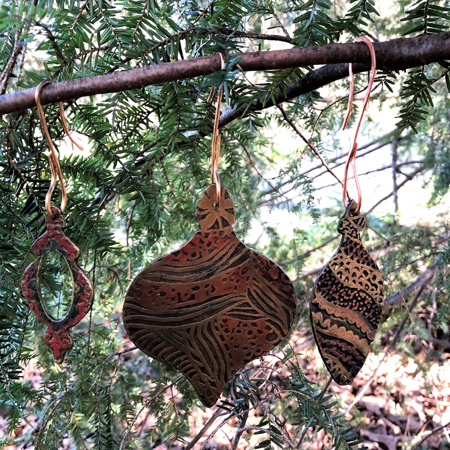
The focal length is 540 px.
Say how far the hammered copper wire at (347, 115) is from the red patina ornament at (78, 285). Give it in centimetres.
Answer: I get 11.3 centimetres.
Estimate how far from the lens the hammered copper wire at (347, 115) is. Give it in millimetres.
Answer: 194 millimetres, roughly.
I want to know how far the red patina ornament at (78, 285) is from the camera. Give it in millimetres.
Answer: 191 millimetres from the camera.
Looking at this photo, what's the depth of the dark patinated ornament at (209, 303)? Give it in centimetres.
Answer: That's 19.7 centimetres.
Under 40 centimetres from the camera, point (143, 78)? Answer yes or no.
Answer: Yes
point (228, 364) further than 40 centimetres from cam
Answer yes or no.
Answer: No
